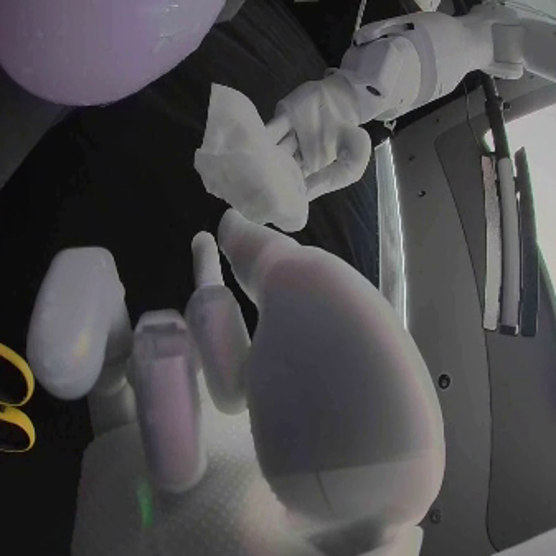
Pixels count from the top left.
Query: Less than 1.2 metres between the lens and the surface at (119,134)?
(A) No
(B) Yes
Result: (B) Yes
Query: Does the gap between the lens and the surface at (302,63) exceed 0.9 metres?
(A) Yes
(B) No
Result: (A) Yes
Query: What's the camera depth reading for the surface at (183,80)?
(A) 0.73 metres
(B) 0.48 metres
Result: (A) 0.73 metres
Query: Find the difference in distance from the camera, the surface at (278,42) versus the surface at (456,355).
(A) 0.55 metres
(B) 0.28 metres
Result: (B) 0.28 metres
Query: The surface at (150,116) and the surface at (183,80): distance?
(A) 0.08 metres
(B) 0.14 metres
(C) 0.44 metres
(D) 0.25 metres
Result: (D) 0.25 metres
Query: I'd like the distance from the camera to the surface at (263,81).
(A) 1.12 metres
(B) 1.57 metres
Result: (A) 1.12 metres
Query: Please tell me the depth of the surface at (150,116) as seen from the camera.
(A) 1.26 metres
(B) 0.60 metres
Result: (B) 0.60 metres
